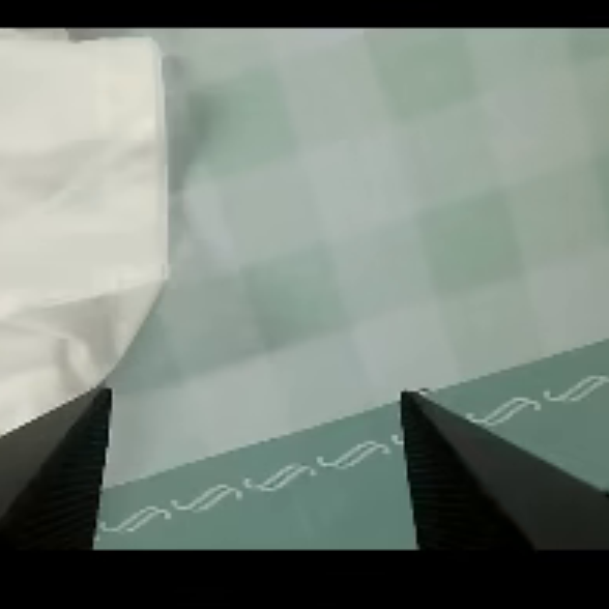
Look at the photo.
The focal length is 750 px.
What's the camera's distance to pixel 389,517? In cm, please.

34.7 centimetres

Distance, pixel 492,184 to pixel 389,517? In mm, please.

157 millimetres

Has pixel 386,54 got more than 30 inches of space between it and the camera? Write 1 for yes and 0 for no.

0

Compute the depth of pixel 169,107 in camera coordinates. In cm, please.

31.5 centimetres

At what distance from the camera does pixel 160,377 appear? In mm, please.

333 millimetres

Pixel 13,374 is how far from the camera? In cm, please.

29.0 centimetres

